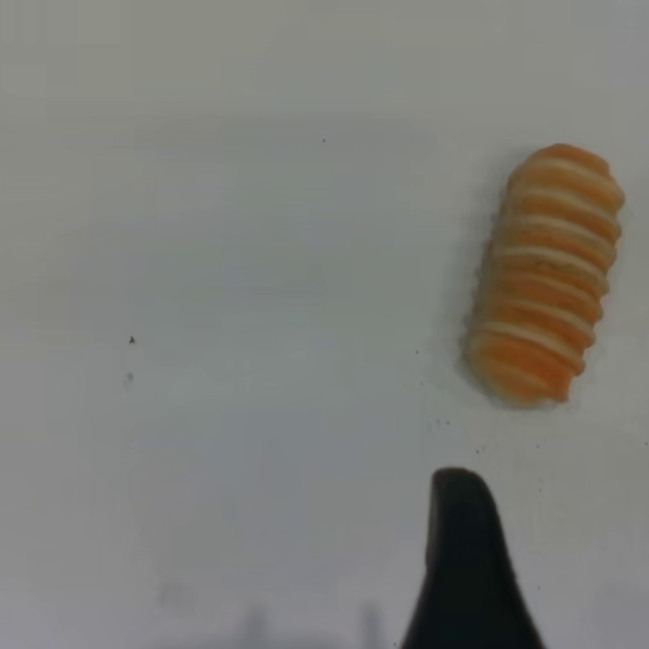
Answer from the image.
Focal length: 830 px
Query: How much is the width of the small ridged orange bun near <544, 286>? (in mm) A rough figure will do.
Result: around 63 millimeters
